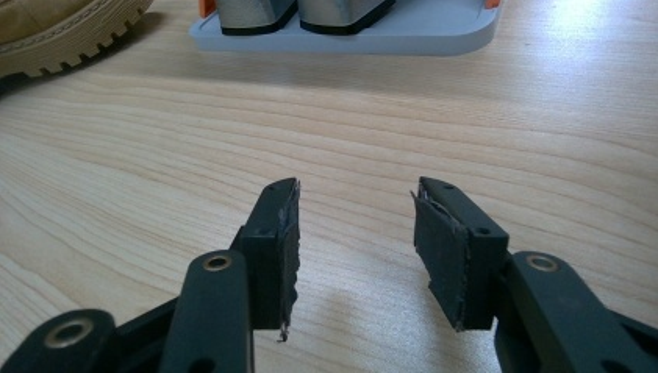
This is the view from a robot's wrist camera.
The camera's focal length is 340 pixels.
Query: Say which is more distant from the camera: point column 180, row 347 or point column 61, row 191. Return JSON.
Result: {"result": "point column 61, row 191"}
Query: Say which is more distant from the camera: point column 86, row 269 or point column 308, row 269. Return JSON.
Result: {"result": "point column 86, row 269"}
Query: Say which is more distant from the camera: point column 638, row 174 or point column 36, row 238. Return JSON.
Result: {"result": "point column 36, row 238"}
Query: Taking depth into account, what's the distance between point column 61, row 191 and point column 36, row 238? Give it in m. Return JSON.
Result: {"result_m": 0.03}
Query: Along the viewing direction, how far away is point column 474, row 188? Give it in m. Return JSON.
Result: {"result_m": 0.14}
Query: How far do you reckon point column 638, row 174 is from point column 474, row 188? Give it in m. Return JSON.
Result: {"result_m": 0.06}
